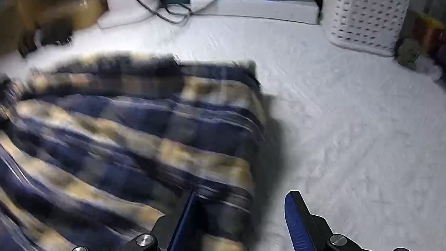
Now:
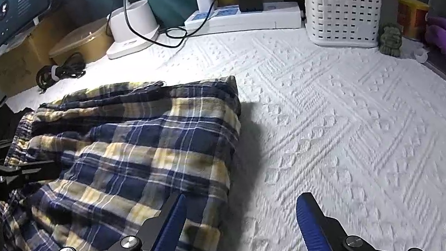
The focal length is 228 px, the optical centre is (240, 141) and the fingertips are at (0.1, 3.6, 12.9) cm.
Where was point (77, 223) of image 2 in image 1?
[58, 219]
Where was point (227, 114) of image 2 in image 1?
[254, 105]
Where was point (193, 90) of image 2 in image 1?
[212, 70]
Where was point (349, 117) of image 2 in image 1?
[375, 127]
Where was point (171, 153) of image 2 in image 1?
[186, 150]
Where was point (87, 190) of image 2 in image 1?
[73, 181]
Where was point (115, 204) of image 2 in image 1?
[114, 203]
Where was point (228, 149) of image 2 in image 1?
[252, 147]
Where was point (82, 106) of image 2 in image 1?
[76, 74]
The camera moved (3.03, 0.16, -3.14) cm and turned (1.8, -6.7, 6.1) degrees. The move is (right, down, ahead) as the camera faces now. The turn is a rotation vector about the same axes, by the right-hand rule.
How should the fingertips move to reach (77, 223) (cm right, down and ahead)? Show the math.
Same point in image 1: (58, 219)
Lens distortion: too large to triangulate
Depth by eye ~ 12.1 cm
Right of the camera ~ -11.4 cm
Down from the camera ~ 5.8 cm
From the fingertips = (right, down, depth) - fingertips = (-11.4, 5.8, 12.1) - (0.1, 3.6, 12.9) = (-11.5, 2.2, -0.8) cm
Between the fingers? no
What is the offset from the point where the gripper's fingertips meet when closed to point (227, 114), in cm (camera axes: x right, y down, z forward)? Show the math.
Same point in image 1: (254, 105)
Lens distortion: small
Corrected for the turn = (254, 105) rotated by (-1.8, 6.7, -6.1) degrees = (277, 109)
Shift in x = 277 - 227 = 50 px
Pixels from centre = 277 - 240 = 37 px
Depth = (focal length * move right - pixels from centre * move ahead) / shift = (228 * 3.03 - 37 * (-3.14)) / 50 = (690.84 - (-116.18)) / 50 = 807.02 / 50 = 16.1 cm
Right of the camera = (x - centre x) * depth / focal length = (227 - 240) * 16.1 / 228 = -0.9 cm
Down from the camera = (y - centre y) * depth / focal length = (114 - 141) * 16.1 / 228 = -1.9 cm
From the fingertips = (right, down, depth) - fingertips = (-0.9, -1.9, 16.1) - (0.1, 3.6, 12.9) = (-1.0, -5.5, 3.2) cm
Between the fingers? no
